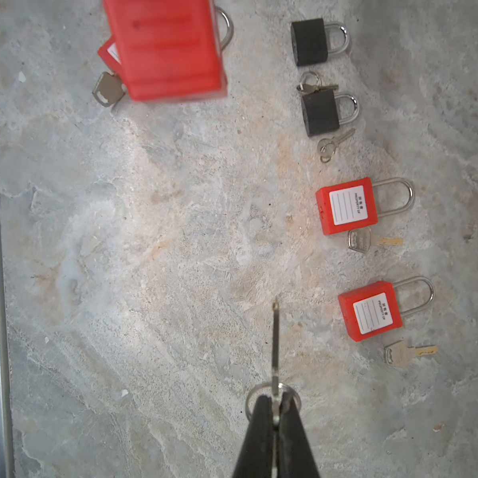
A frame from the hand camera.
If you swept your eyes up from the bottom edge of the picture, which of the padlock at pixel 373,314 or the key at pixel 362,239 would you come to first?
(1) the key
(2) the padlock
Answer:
2
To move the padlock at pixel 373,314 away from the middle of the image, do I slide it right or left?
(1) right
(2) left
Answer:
1
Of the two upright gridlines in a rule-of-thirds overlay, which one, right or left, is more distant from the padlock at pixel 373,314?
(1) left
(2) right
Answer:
1
